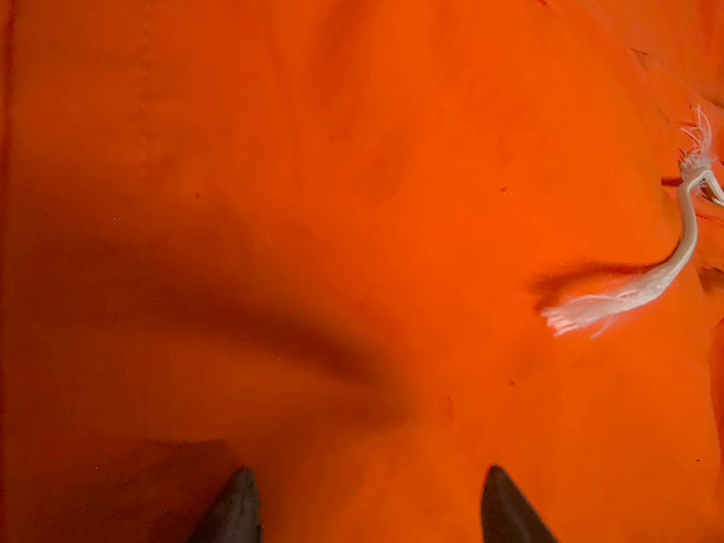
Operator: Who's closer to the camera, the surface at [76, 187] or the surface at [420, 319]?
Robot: The surface at [76, 187]
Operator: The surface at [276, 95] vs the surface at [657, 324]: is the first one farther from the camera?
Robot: No
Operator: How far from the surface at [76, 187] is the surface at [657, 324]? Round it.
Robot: 22 centimetres
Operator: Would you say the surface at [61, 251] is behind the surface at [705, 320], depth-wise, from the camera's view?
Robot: No
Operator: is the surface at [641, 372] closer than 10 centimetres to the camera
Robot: No
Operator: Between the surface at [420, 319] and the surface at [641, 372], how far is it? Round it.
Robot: 13 centimetres
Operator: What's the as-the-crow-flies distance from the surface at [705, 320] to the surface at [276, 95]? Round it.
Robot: 28 centimetres
